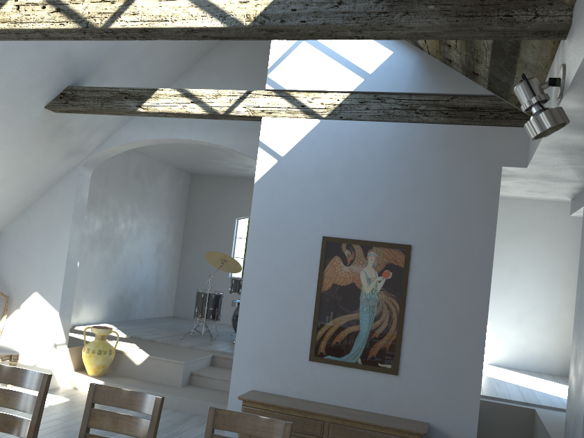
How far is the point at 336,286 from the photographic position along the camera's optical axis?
16.9 ft

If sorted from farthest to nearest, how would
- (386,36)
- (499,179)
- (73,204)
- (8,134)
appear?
(73,204)
(8,134)
(499,179)
(386,36)

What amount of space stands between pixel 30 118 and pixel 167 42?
5.29ft

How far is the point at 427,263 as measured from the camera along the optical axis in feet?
16.3

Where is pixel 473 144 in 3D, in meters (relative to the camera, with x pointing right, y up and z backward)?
(1.45, 0.59, -4.98)

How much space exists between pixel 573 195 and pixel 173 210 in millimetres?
7987

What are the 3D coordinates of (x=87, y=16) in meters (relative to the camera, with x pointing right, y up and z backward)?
(-1.25, 1.24, -3.75)

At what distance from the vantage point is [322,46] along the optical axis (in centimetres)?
540

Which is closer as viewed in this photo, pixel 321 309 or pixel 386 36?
pixel 386 36

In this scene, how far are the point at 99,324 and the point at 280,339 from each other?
553cm

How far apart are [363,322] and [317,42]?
2.44m

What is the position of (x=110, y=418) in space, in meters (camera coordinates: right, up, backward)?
(-1.02, -1.13, -3.43)

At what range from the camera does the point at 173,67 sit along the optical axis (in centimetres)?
694

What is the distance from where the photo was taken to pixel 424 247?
4.99m

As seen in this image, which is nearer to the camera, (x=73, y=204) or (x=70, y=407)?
(x=70, y=407)

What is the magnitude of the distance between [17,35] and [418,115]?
10.1 ft

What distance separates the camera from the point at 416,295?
16.3 feet

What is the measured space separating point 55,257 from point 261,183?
3358 mm

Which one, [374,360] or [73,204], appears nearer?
[374,360]

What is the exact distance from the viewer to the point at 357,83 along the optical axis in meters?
5.29

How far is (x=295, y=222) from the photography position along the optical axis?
17.4 ft

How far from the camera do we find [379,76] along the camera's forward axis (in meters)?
5.24

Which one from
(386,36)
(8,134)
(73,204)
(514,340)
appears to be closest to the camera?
(386,36)
